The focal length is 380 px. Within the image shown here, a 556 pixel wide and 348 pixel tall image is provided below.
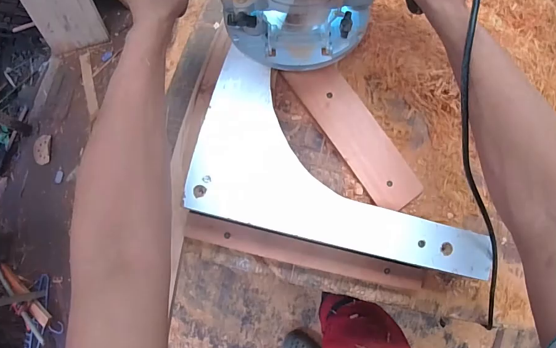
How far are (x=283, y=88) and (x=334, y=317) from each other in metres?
0.473

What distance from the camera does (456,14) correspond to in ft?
1.025

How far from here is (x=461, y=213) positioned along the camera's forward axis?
0.454 m

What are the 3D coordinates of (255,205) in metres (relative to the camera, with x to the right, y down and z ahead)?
(-0.024, 0.033, 0.404)

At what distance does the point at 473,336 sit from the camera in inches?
47.98

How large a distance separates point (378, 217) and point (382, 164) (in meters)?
0.084

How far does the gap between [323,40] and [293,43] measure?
1.36 inches

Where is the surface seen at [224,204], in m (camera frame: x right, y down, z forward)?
(-0.058, 0.032, 0.405)

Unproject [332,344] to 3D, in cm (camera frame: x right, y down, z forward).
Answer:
(9.9, 31.9, 66.0)

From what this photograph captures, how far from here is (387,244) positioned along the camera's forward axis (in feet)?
1.276

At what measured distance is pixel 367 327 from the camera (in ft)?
2.088

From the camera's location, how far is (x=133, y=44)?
31.7 cm

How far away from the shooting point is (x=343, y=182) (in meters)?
0.466

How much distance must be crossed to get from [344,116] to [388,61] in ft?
0.348

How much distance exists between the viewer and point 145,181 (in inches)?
11.31

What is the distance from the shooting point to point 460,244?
0.389 meters
